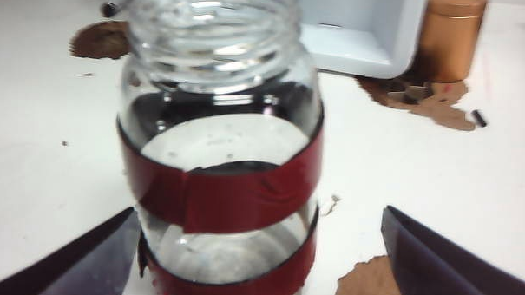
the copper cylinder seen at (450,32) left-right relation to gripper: right
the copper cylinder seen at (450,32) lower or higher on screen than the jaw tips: higher
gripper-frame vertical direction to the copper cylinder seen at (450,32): down
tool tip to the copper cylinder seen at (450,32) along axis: 0.234 m
